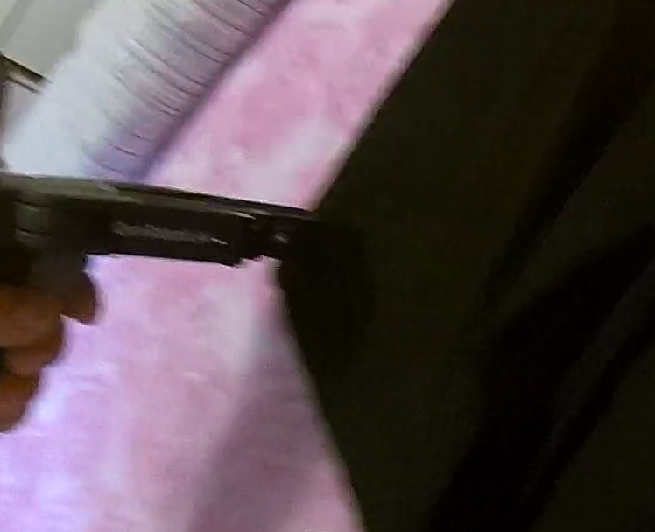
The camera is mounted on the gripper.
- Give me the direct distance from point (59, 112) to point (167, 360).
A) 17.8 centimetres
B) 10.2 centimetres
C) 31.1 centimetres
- C)
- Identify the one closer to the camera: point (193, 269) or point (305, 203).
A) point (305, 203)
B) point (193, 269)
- A)
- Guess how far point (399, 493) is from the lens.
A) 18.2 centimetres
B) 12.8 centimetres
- A)
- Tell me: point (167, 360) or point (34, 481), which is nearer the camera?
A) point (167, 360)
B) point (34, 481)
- A)
